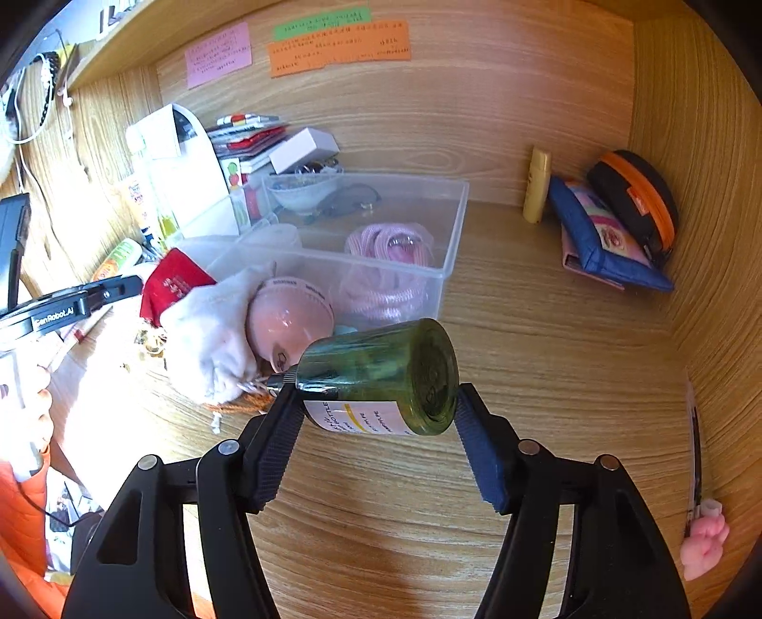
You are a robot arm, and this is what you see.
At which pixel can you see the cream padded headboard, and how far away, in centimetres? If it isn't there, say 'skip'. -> skip
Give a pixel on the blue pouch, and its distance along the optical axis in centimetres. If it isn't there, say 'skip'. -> column 600, row 238, 20.9 cm
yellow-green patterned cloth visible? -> No.
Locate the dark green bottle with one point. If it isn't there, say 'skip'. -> column 381, row 376
